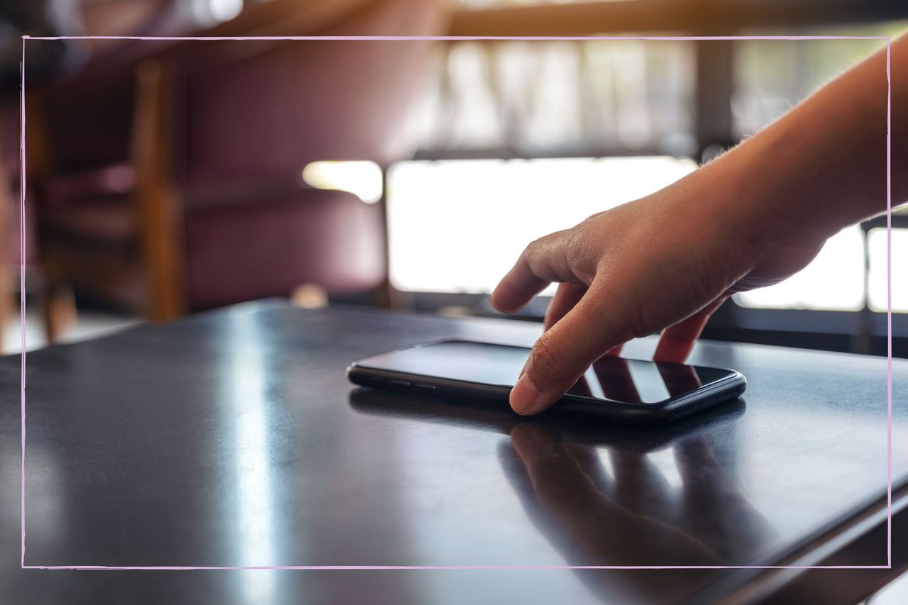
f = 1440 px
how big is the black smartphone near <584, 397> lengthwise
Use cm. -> Roughly 15 cm.
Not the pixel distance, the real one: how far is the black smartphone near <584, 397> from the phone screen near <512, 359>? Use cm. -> About 8 cm, straight-line.
